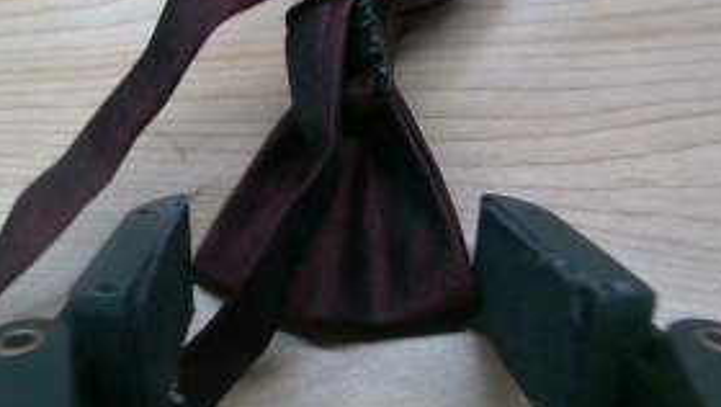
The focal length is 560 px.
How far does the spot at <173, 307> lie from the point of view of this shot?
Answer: That's 3.2 inches.
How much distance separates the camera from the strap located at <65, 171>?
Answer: Maybe 4.8 inches.
